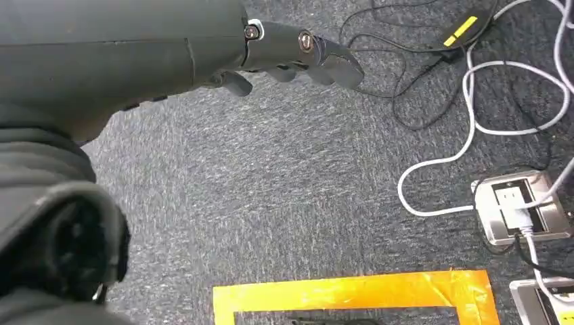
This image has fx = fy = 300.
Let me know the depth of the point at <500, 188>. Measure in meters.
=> approx. 0.455 m
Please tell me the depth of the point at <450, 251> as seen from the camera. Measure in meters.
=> approx. 0.464 m
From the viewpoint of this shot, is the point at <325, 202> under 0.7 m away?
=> yes
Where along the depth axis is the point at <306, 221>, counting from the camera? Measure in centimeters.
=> approx. 58.9 cm
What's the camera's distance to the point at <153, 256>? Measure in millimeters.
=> approx. 750 mm
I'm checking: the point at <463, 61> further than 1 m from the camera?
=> no
